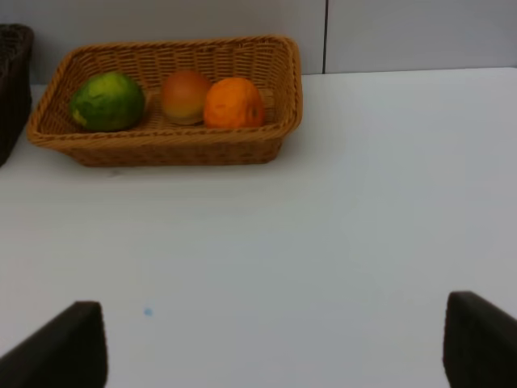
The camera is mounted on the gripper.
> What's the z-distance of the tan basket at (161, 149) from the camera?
21.4 inches
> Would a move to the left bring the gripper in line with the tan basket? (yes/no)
yes
